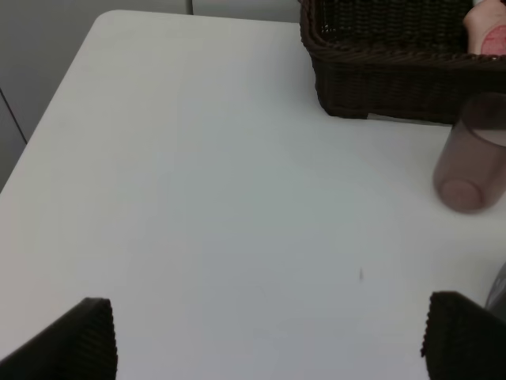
Does moving the cup at column 470, row 173 to the image centre require increasing its x-coordinate?
(A) no
(B) yes
(A)

If the camera were level and pointing due north, would the cup at column 470, row 173 be toward the east or west?
(A) west
(B) east
(B)

